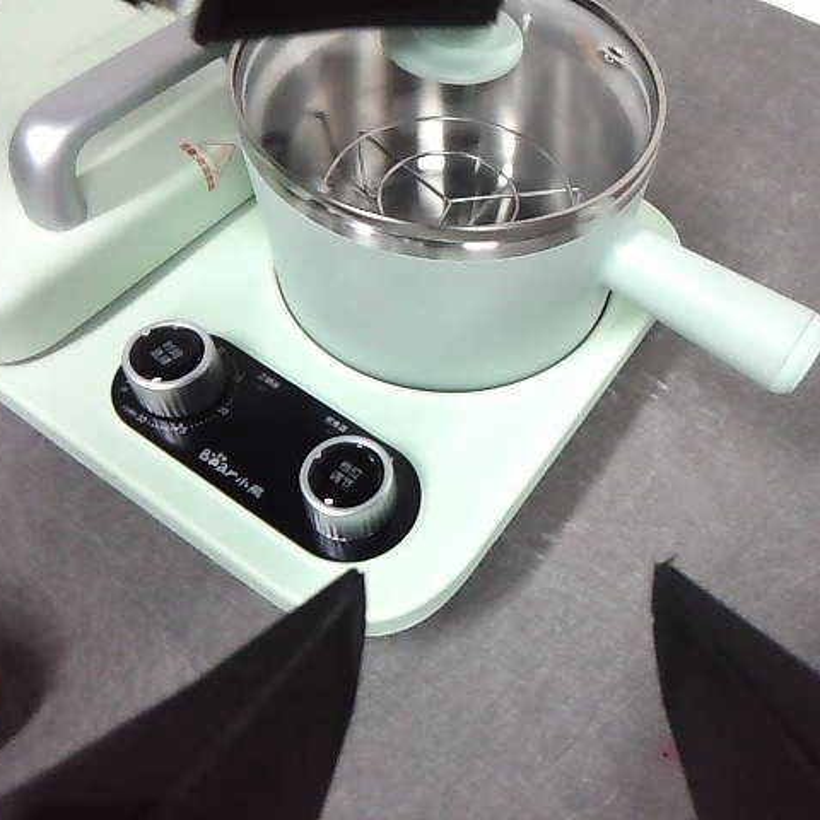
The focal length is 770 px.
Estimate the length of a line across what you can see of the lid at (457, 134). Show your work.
Physical size ≈ 14.6 cm
Edge pixels: (257, 166), (664, 102)
Apparent size = sqrt((664 - 257)^2 + (166 - 102)^2) = 412 px
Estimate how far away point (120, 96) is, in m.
0.291
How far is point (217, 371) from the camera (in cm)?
29.7
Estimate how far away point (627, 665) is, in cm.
32.1
